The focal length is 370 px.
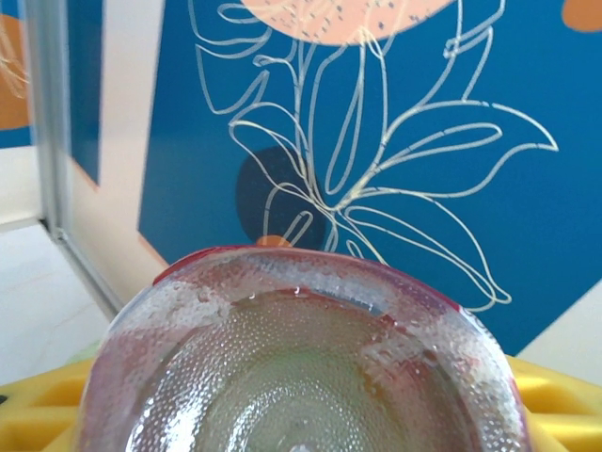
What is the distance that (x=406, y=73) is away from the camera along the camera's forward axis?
233 millimetres

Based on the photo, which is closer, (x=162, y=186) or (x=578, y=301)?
(x=578, y=301)

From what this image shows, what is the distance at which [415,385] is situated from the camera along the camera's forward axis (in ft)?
0.199

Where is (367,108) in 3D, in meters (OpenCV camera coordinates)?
(0.047, -0.081, 0.255)

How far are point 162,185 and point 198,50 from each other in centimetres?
16.7

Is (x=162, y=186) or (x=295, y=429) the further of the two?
(x=162, y=186)

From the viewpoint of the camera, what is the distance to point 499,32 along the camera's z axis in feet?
0.648

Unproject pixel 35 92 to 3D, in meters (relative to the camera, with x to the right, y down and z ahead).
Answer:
(-0.385, -0.194, 0.534)

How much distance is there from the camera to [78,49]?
18.98 inches

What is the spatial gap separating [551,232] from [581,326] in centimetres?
5.8

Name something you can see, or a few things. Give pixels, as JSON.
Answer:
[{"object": "reddish clear bottle", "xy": [301, 358]}]

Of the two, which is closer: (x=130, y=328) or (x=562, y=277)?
(x=130, y=328)

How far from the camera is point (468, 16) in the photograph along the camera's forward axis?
8.04 inches

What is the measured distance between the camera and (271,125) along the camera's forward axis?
0.312 m

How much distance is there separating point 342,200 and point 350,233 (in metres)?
0.027

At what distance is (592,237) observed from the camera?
0.196 meters

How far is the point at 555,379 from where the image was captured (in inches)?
2.66

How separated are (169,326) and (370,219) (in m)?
0.229
